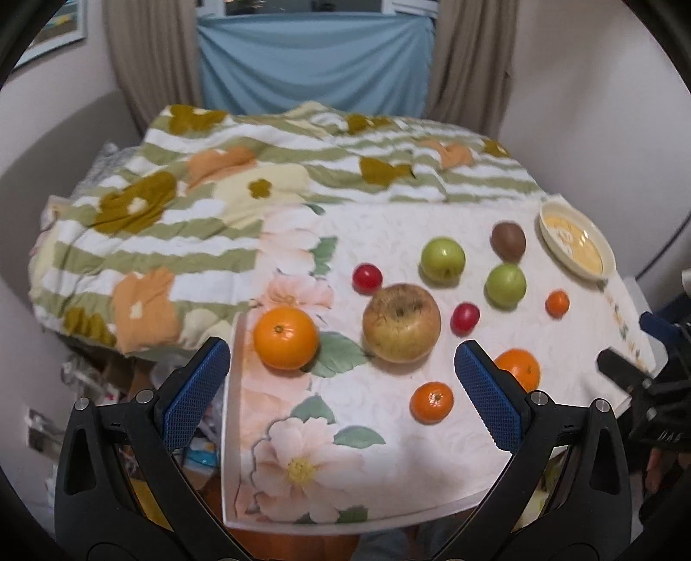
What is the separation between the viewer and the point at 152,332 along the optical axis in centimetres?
45.2

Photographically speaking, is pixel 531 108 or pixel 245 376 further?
pixel 531 108

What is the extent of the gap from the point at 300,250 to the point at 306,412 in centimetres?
19.5

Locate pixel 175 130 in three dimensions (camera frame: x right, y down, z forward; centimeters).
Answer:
(-64.1, -50.6, 77.3)

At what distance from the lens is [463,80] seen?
3.546ft

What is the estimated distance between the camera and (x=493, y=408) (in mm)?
72

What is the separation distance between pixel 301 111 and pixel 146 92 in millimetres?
887

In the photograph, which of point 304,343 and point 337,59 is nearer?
point 304,343

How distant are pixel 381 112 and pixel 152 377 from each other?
1.662 metres

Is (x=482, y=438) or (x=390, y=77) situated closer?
(x=482, y=438)

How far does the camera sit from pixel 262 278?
11.78 inches

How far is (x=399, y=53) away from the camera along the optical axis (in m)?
1.120

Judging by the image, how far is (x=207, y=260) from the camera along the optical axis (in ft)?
1.801

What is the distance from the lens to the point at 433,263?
0.919ft

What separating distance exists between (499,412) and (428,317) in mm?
142

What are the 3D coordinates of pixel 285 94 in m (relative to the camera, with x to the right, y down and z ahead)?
(-0.329, -0.952, 1.257)

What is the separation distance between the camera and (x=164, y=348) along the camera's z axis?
0.478m

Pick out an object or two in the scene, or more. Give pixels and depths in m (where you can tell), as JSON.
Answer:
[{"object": "empty cream bowl", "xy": [577, 248]}, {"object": "floral cloth", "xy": [388, 452], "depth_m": 0.183}, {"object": "tangerine", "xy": [432, 401], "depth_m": 0.190}, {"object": "kiwi", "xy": [509, 241], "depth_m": 0.316}, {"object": "yellowish apple", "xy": [401, 323], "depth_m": 0.207}]
